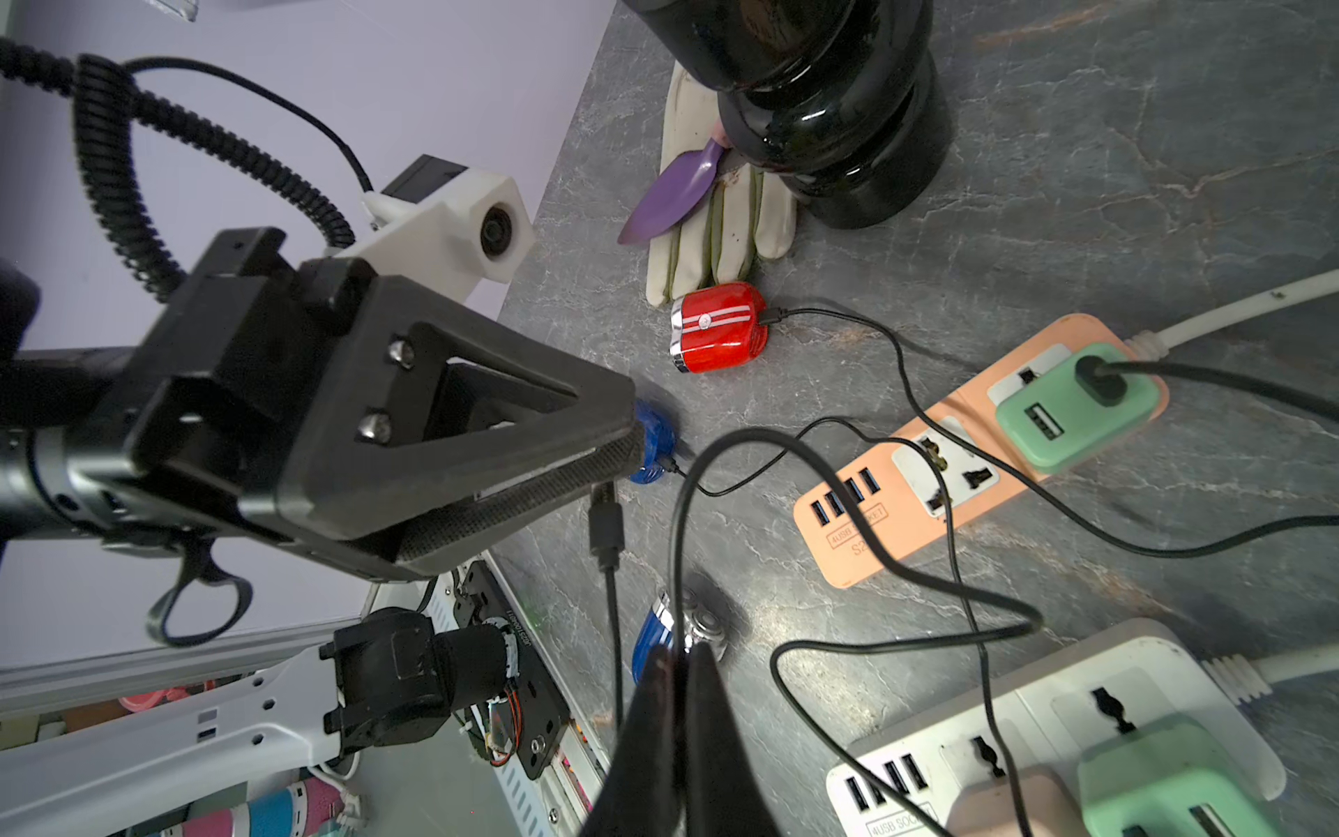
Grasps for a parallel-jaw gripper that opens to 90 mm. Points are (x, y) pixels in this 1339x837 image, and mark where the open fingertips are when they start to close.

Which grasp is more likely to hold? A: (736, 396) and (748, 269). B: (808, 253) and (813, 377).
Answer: A

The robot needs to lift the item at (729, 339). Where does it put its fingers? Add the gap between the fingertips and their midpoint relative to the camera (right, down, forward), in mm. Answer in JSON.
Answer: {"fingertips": [[743, 278], [743, 382]], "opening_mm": 71, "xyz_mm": [50, -51, 329]}

